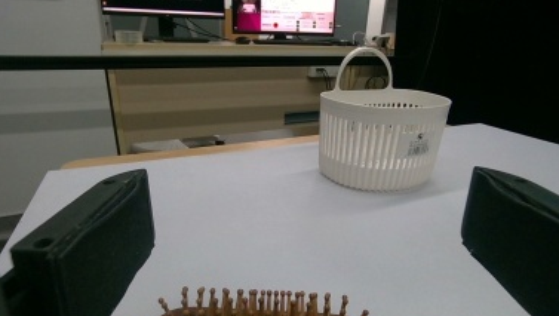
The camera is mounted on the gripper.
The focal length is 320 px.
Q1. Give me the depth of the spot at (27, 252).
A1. 0.052 m.

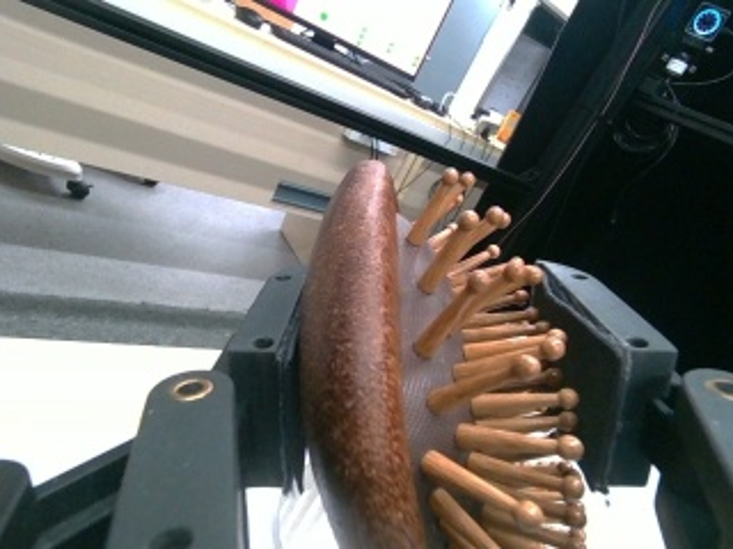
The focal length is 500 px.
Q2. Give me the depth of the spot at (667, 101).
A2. 1.210 m.

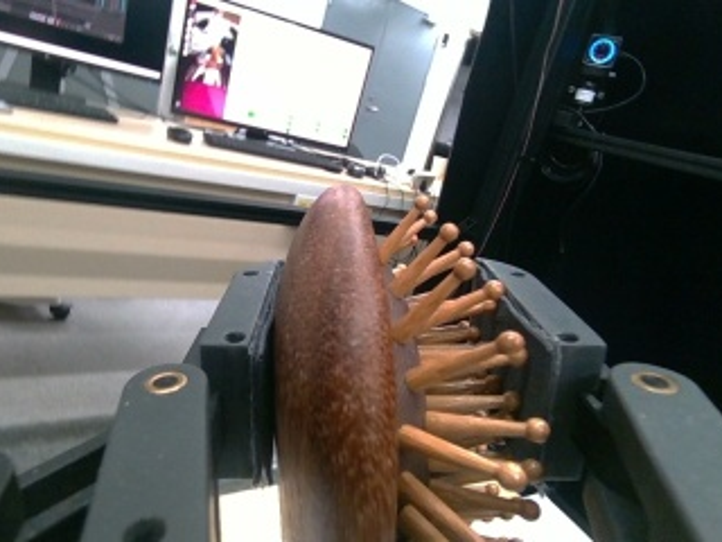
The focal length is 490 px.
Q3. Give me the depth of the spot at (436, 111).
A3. 4.602 m.

